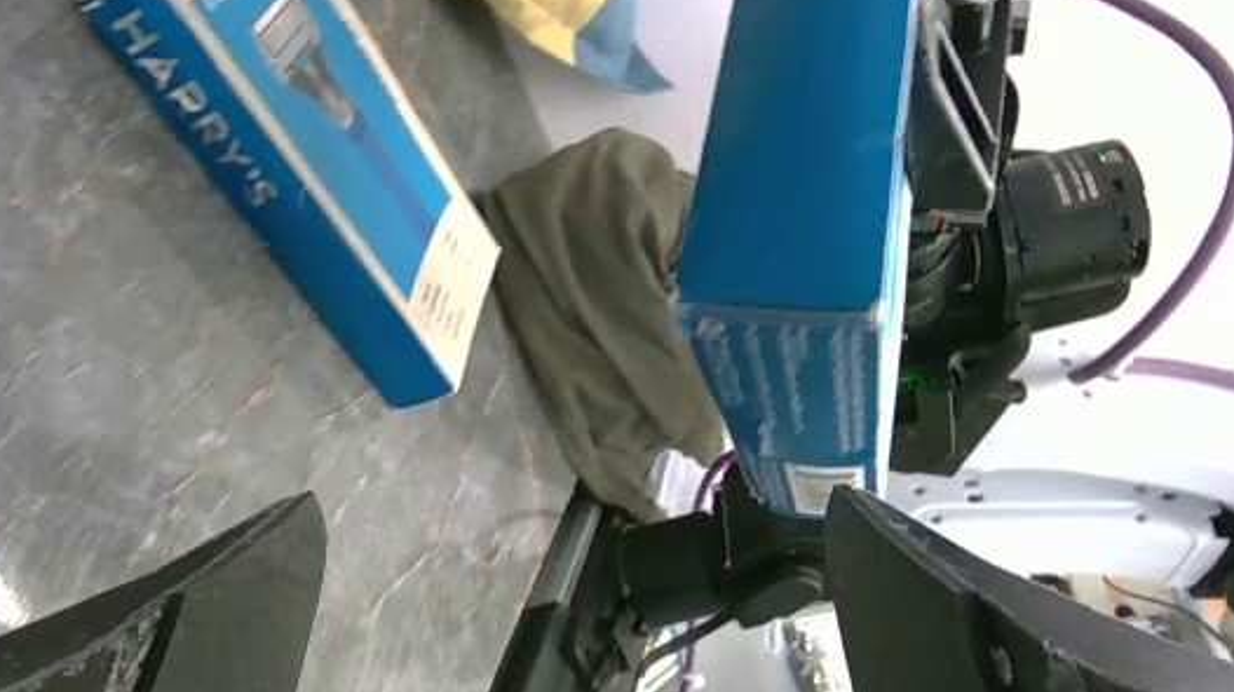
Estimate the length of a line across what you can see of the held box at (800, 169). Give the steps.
Physical size ≈ 3.7 cm
Edges: (702, 161), (905, 179)
Apparent size = √((905 − 702)² + (179 − 161)²) = 204 px
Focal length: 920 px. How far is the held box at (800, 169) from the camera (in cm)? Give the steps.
Depth = focal length × physical size ÷ apparent size = 920 × 3.7 ÷ 204 = 16.7 cm
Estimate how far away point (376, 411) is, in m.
0.389
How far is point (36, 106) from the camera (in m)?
0.272
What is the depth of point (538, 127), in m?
0.709
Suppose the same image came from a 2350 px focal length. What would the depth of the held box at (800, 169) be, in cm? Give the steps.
Depth = focal length × physical size ÷ apparent size = 2350 × 3.7 ÷ 204 = 42.6 cm
